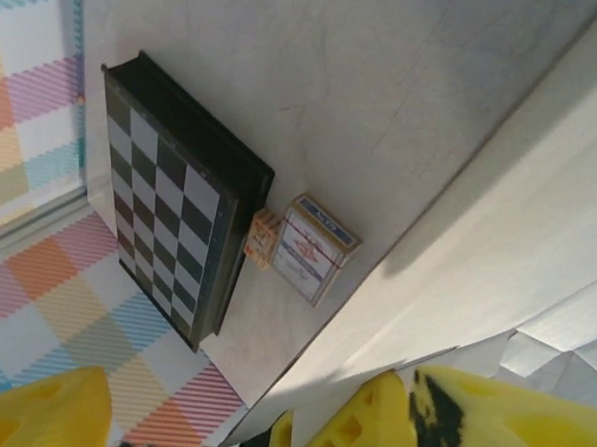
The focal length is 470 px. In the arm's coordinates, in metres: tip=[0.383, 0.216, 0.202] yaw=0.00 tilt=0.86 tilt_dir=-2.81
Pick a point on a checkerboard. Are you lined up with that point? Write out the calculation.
Checkerboard: pixel (189, 183)
Going straight down, the gripper lands at: (592, 98)
Gap right in the picture ≈ -0.239 m
Gap up in the picture ≈ -0.148 m
Picture right, in the arm's axes = (cos(yaw), sin(yaw)) = (cos(0.00), sin(0.00)) = (1.000, 0.000)
Picture up, in the arm's axes = (-sin(yaw), cos(yaw)) = (0.000, 1.000)
Move = gap right · picture right + gap up · picture up = -0.239 · (1.000, 0.000) + (-0.148) · (0.000, 1.000) = (-0.239, -0.148) m
New position = tip + move = (0.383, 0.216) + (-0.239, -0.148) = (0.144, 0.068) m
Length of the move = √((-0.239)² + (-0.148)²) = 0.281 m
Lined up (within 0.02 m)? 0.281 ≥ 0.02, so no
